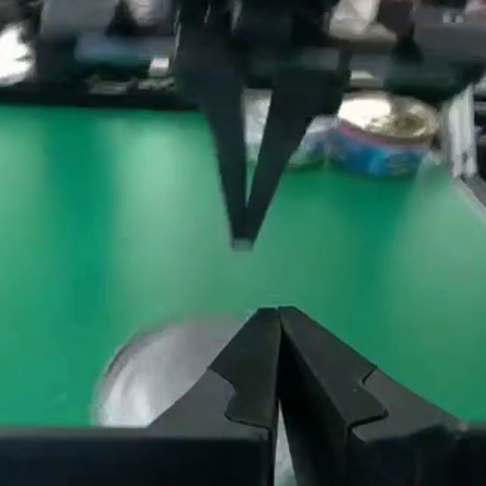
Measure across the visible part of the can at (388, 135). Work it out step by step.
True size ≈ 8.4 cm
Edge pixels: (335, 127), (432, 143)
Size in pixels = √((432 − 335)² + (143 − 127)²) = 98 px
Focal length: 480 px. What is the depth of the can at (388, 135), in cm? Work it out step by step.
Distance = focal length × true size ÷ size in pixels = 480 × 8.4 ÷ 98 = 41.1 cm
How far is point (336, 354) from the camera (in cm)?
7.9
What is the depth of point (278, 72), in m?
0.19
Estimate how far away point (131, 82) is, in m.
0.48
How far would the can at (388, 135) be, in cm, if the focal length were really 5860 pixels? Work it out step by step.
Distance = focal length × true size ÷ size in pixels = 5860 × 8.4 ÷ 98 = 502.3 cm
